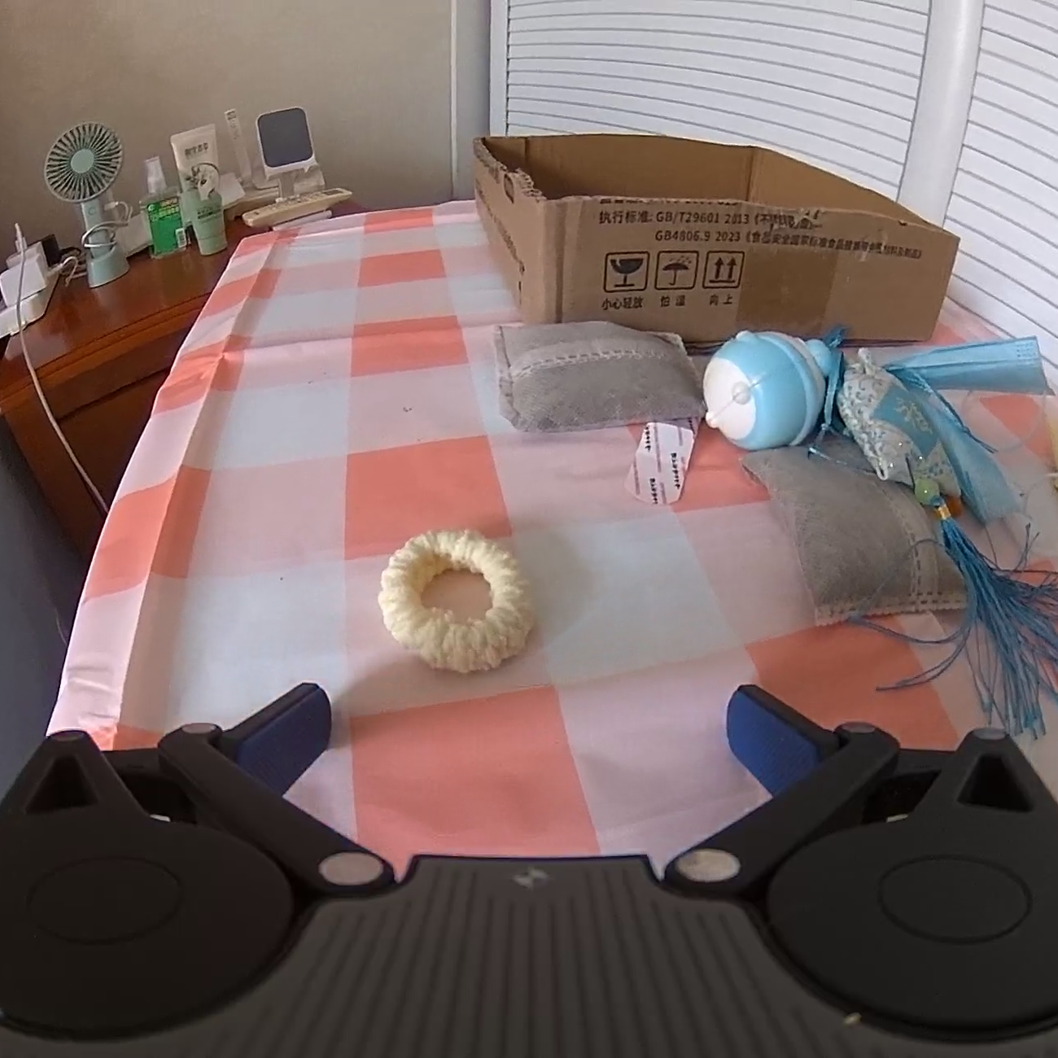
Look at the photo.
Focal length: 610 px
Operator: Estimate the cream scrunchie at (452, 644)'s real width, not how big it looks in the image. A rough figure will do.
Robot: 4 cm
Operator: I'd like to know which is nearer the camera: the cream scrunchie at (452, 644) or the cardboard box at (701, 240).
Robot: The cream scrunchie
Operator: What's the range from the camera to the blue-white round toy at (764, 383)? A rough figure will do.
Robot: 20 cm
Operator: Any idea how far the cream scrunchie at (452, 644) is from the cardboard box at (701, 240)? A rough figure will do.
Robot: 20 cm
